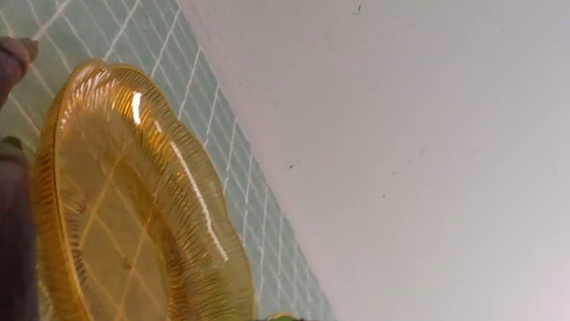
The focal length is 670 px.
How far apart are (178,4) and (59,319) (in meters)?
0.459

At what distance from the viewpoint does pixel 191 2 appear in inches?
29.66

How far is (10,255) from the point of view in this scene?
0.263 metres

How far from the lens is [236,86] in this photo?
81.0 centimetres

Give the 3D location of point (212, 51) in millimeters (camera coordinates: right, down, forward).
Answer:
(-83, -124, 780)

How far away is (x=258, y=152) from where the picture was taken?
854 millimetres

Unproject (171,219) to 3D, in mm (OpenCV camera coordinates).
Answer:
(-85, 43, 496)

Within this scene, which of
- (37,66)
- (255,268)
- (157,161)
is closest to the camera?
(37,66)

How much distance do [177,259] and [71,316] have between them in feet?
0.586

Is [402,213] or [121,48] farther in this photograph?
[402,213]

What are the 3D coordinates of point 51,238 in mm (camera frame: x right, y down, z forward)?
(-110, 37, 313)

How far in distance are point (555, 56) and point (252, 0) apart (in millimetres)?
337

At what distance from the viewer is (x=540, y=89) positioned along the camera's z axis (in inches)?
30.47

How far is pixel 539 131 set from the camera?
80.2 centimetres

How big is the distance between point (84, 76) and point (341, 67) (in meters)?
0.438

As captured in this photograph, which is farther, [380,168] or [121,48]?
[380,168]

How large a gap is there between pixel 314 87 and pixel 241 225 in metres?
0.210

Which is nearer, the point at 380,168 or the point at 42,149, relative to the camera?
the point at 42,149

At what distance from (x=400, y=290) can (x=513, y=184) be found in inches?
8.98

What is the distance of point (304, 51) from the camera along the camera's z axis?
2.568ft

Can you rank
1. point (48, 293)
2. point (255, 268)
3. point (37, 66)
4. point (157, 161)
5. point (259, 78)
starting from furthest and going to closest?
point (259, 78)
point (255, 268)
point (157, 161)
point (37, 66)
point (48, 293)

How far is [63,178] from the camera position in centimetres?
38.5

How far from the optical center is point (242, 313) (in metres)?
0.510
